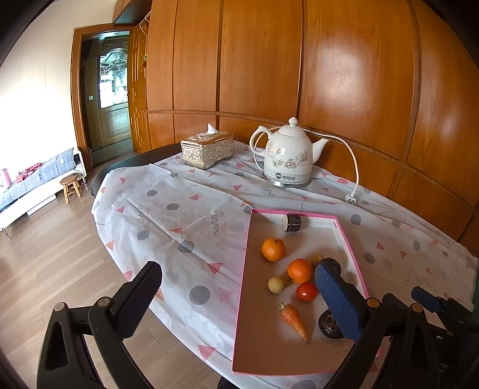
closest between the white kettle at pixel (288, 156) and the small yellow-green fruit at pixel (276, 284) ... the small yellow-green fruit
physical length of the silver tissue box at pixel (207, 150) ... 200 mm
shallower of the carrot at pixel (294, 319) and the silver tissue box at pixel (207, 150) ... the carrot
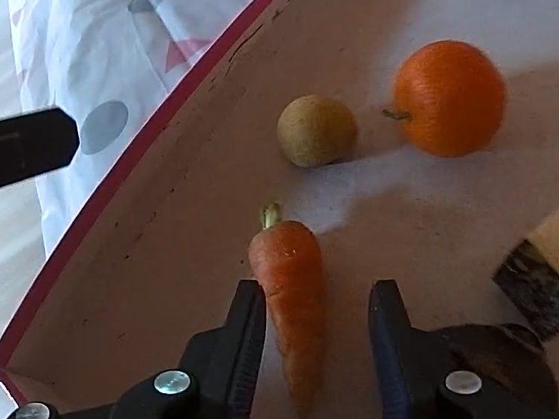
closest between the small yellowish fruit at pixel (316, 130) and the carrot at pixel (295, 291) ... the carrot
shallower of the dark round fruit at pixel (508, 353) and the pink-rimmed tray at pixel (211, 58) ... the dark round fruit
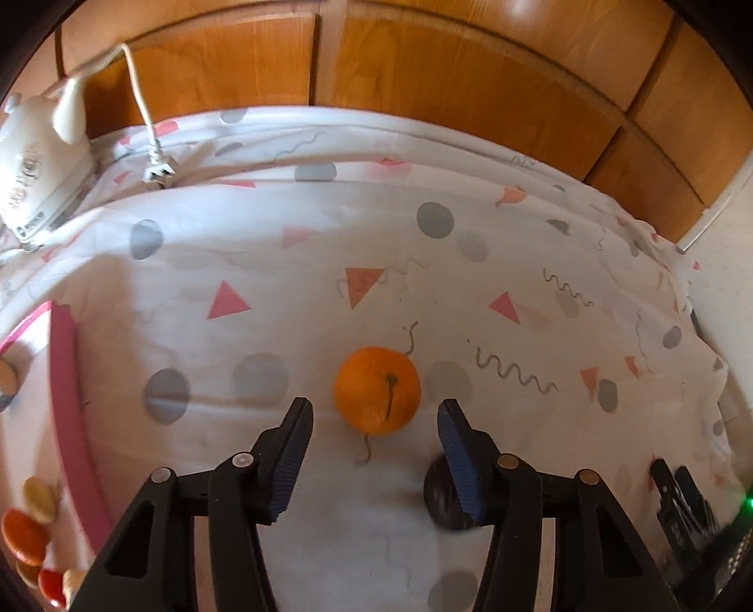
closest between the spotty cloth at pixel (471, 292) and the orange at pixel (377, 390) ... the orange
